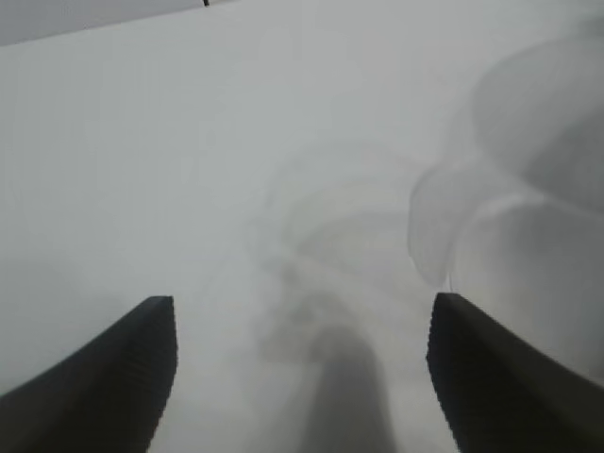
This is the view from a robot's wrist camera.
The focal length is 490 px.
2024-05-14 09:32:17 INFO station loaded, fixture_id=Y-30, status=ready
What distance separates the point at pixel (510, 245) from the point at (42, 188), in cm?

Approximately 22.8 cm.

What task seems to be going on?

Unclear; perhaps reaching toward a pale object

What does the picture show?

A blurry, greyish close-up of a pale surface with two dark gripper fingers at the bottom and a pale, rounded object at the right.

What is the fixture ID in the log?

The fixture ID is Y-30.

